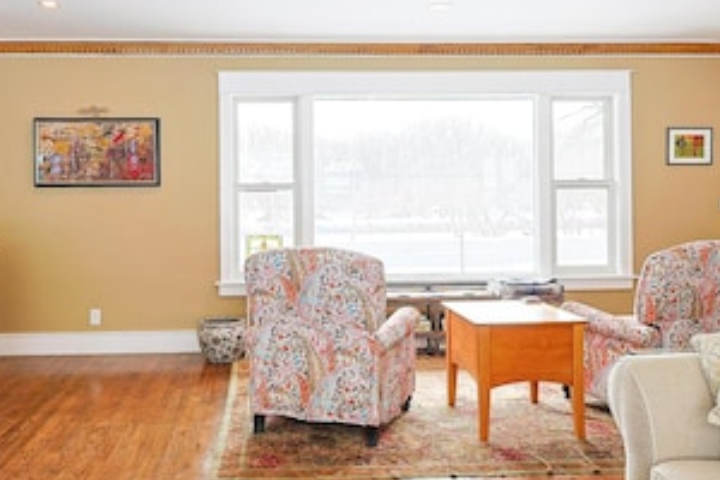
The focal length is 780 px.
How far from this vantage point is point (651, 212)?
21.4ft

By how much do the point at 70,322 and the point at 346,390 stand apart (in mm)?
3001

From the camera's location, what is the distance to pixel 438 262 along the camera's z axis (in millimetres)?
6503

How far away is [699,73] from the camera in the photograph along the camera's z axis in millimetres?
6493

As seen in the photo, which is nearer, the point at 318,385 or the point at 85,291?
the point at 318,385

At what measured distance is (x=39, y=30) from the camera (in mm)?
5344

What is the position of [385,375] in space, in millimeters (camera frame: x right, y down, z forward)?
(113, 668, 3972)

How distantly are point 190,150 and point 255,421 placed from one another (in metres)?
2.65

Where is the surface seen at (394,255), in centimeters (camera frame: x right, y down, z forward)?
(27, 12, 645)

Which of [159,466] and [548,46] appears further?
[548,46]

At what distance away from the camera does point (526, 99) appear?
6.49m

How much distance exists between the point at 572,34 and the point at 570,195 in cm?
131

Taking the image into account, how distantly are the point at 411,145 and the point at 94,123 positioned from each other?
254 cm

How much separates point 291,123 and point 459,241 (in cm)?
168

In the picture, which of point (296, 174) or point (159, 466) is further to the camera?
point (296, 174)

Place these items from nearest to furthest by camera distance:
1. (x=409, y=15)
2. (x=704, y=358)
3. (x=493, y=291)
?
(x=704, y=358), (x=409, y=15), (x=493, y=291)

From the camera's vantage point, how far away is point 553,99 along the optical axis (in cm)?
645

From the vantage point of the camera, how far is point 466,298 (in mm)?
6099

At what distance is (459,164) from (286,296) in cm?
293

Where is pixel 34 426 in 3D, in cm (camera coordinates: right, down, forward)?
(-176, 100, 416)

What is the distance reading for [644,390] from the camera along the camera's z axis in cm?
238

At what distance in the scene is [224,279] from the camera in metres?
6.10

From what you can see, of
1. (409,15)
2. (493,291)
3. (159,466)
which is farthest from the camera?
(493,291)
